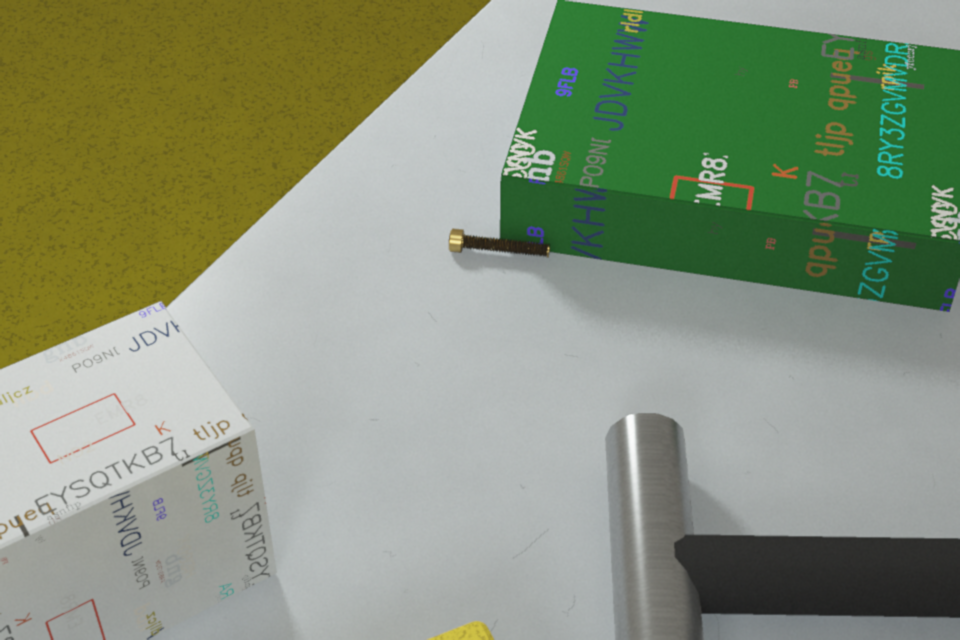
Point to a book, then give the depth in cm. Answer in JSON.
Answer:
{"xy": [741, 154], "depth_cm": 60.6}

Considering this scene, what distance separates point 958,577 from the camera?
484 mm

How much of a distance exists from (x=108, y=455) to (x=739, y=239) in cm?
25.6

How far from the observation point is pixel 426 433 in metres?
0.555

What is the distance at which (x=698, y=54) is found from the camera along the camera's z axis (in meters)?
0.651

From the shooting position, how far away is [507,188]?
1.972 ft

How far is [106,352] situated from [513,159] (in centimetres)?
18.9

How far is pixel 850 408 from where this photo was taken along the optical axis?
56.3 cm

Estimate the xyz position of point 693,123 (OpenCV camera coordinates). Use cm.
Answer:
(8.3, -7.7, 61.9)

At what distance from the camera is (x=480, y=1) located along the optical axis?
7.151ft

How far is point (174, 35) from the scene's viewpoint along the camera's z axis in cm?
212.4

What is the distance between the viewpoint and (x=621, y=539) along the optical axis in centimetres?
49.7

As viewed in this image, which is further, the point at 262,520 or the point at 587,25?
the point at 587,25

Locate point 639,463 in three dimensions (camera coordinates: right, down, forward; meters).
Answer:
(0.051, 0.046, 0.512)

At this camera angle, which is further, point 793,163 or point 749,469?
point 793,163

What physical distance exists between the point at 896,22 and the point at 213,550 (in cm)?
41.9

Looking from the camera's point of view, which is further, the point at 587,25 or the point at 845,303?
the point at 587,25

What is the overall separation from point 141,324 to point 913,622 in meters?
0.259
